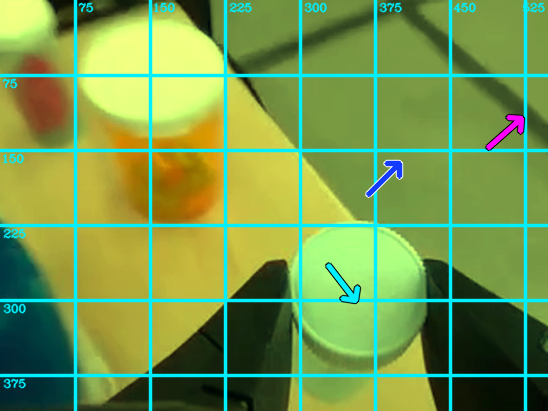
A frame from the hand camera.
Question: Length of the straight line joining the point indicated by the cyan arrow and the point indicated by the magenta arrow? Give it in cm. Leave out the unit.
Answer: 168

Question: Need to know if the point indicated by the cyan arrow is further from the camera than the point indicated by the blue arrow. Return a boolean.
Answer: false

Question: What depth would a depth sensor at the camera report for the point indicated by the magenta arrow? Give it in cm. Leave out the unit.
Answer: 159

